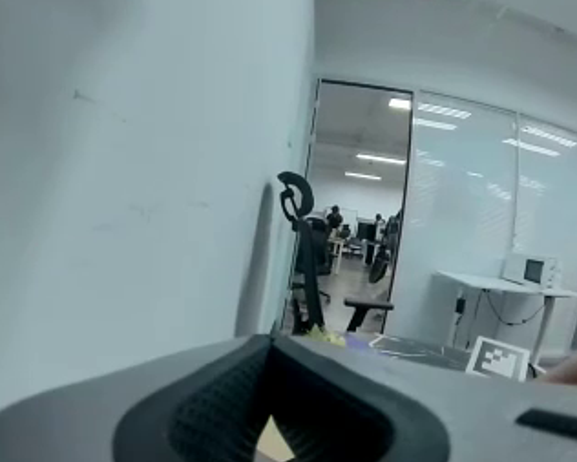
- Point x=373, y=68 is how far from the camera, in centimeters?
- It's 219.3 centimeters away.
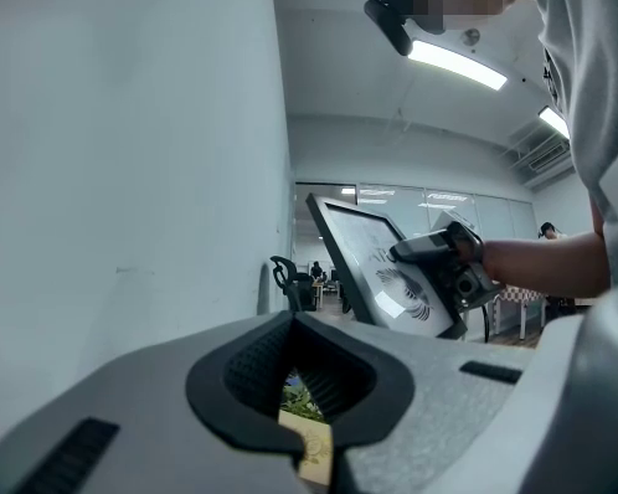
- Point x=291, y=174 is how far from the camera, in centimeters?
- It's 243.5 centimeters away.
